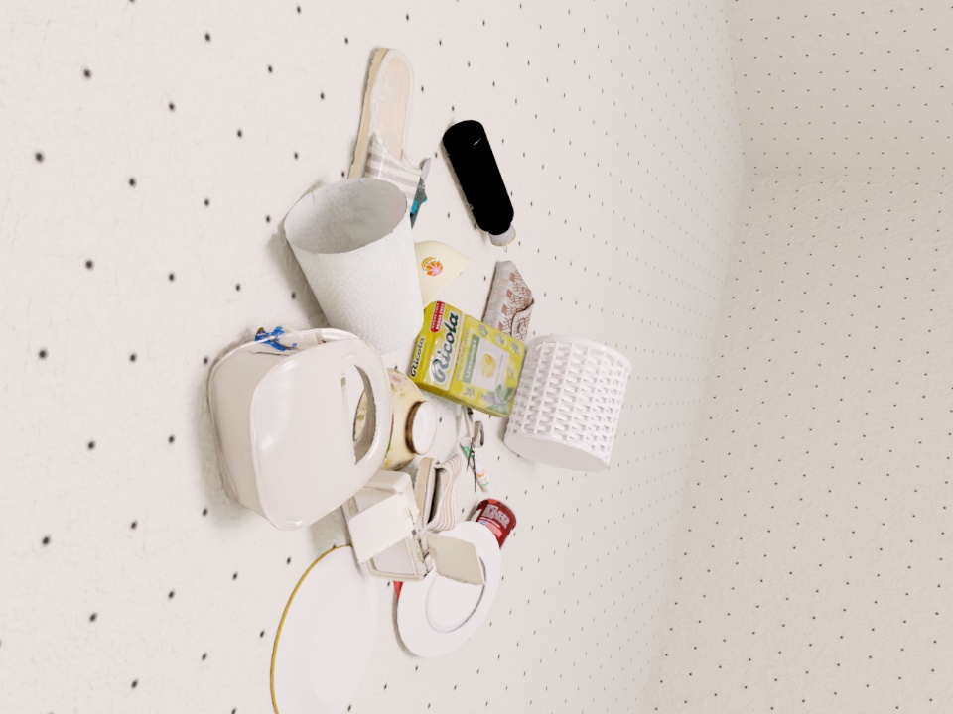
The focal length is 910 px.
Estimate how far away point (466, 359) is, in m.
1.274
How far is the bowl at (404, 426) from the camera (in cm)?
118.2
